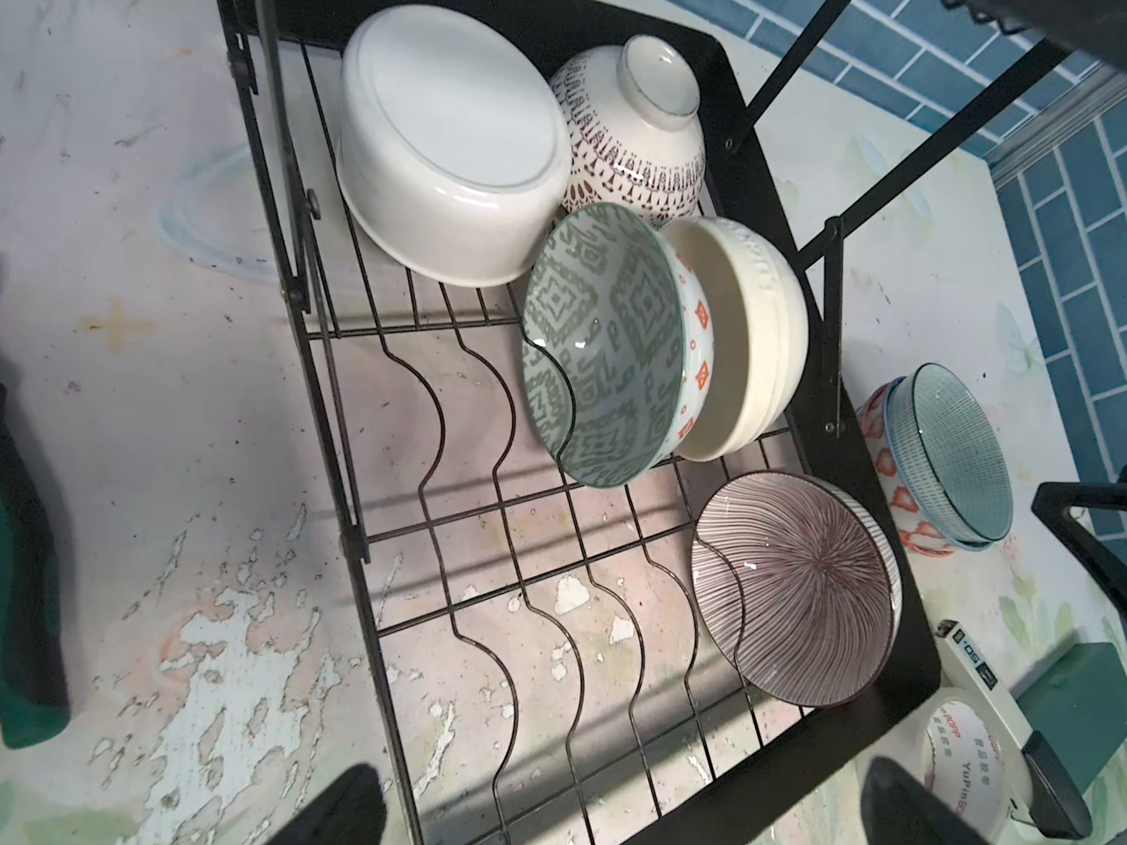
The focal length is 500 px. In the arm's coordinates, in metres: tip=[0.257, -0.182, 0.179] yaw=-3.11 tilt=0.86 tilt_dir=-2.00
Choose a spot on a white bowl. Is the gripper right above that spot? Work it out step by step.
White bowl: at (452, 168)
Spot straight below the gripper: (446, 702)
Offset right in the picture: about -0.029 m
Offset up in the picture: about 0.206 m
Picture right, in the arm's axes = (cos(yaw), sin(yaw)) = (cos(-3.11), sin(-3.11)) = (-1.000, -0.032)
Picture up, in the arm's axes = (-sin(yaw), cos(yaw)) = (0.032, -1.000)
Move = offset right * picture right + offset up * picture up = -0.029 * (-1.000, -0.032) + 0.206 * (0.032, -1.000) = (0.036, -0.205) m
Target = tip + move = (0.257, -0.182) + (0.036, -0.205) = (0.293, -0.387) m
Length of the move = sqrt(0.036^2 + (-0.205)^2) = 0.208 m
Lined up (within 0.02 m)? 0.208 >= 0.02, so no
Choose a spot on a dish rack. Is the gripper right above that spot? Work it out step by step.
Dish rack: at (623, 766)
Spot straight below the gripper: (446, 702)
Offset right in the picture: about 0.093 m
Offset up in the picture: about -0.034 m
Picture right, in the arm's axes = (cos(yaw), sin(yaw)) = (cos(-3.11), sin(-3.11)) = (-1.000, -0.032)
Picture up, in the arm's axes = (-sin(yaw), cos(yaw)) = (0.032, -1.000)
Move = offset right * picture right + offset up * picture up = 0.093 * (-1.000, -0.032) + (-0.034) * (0.032, -1.000) = (-0.094, 0.031) m
Target = tip + move = (0.257, -0.182) + (-0.094, 0.031) = (0.163, -0.151) m
Length of the move = sqrt((-0.094)^2 + 0.031^2) = 0.099 m
Lined up (within 0.02 m)? 0.099 >= 0.02, so no
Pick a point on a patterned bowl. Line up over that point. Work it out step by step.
Patterned bowl: at (613, 309)
Spot straight below the gripper: (446, 702)
Offset right in the picture: about 0.063 m
Offset up in the picture: about 0.188 m
Picture right, in the arm's axes = (cos(yaw), sin(yaw)) = (cos(-3.11), sin(-3.11)) = (-1.000, -0.032)
Picture up, in the arm's axes = (-sin(yaw), cos(yaw)) = (0.032, -1.000)
Move = offset right * picture right + offset up * picture up = 0.063 * (-1.000, -0.032) + 0.188 * (0.032, -1.000) = (-0.057, -0.190) m
Target = tip + move = (0.257, -0.182) + (-0.057, -0.190) = (0.200, -0.372) m
Length of the move = sqrt((-0.057)^2 + (-0.190)^2) = 0.198 m
Lined up before the move (within 0.02 m)? 0.198 >= 0.02, so no
